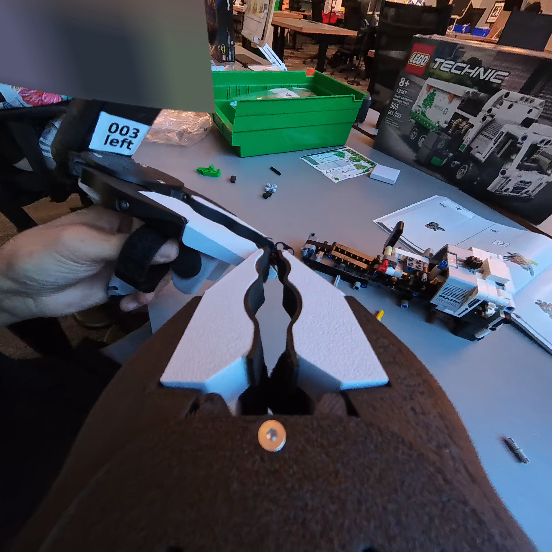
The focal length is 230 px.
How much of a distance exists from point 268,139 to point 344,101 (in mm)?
172

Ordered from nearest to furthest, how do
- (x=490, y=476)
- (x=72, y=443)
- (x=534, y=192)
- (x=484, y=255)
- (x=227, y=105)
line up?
(x=490, y=476), (x=72, y=443), (x=484, y=255), (x=534, y=192), (x=227, y=105)

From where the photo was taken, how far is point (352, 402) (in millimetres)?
60

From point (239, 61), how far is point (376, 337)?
5.115 ft

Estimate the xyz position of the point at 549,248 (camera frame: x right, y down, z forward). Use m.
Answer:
(0.379, -0.038, 0.321)

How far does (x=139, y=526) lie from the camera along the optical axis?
0.038 m

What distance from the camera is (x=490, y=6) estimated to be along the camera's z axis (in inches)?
168.78

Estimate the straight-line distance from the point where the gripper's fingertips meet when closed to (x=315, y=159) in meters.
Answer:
0.429

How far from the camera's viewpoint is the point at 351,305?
0.299 feet

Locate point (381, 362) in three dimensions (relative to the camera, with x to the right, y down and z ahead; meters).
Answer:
(0.031, 0.026, 0.069)

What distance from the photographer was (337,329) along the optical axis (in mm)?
80

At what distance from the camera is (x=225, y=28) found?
41.12 inches

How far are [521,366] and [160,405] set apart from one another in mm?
330

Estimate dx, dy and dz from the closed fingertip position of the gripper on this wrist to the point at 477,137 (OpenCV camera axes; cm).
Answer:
(35.4, -22.8, 25.4)

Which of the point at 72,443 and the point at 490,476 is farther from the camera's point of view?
the point at 72,443

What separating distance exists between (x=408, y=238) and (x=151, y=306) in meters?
0.354

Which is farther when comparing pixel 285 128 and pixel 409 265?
pixel 285 128

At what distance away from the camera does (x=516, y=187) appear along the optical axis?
394mm

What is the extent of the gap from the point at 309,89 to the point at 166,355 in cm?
69.7

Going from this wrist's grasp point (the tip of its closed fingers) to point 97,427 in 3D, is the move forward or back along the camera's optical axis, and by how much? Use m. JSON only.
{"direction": "back", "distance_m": 0.098}

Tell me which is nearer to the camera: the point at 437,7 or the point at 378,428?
the point at 378,428

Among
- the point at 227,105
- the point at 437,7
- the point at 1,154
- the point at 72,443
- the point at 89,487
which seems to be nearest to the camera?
the point at 89,487

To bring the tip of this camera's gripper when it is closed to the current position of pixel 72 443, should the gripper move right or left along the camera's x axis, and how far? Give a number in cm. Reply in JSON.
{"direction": "left", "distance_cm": 17.2}

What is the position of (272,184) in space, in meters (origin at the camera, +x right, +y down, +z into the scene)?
(-0.006, -0.166, 0.421)

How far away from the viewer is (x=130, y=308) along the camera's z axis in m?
0.198

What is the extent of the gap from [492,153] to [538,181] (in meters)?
0.081

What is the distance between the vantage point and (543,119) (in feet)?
1.123
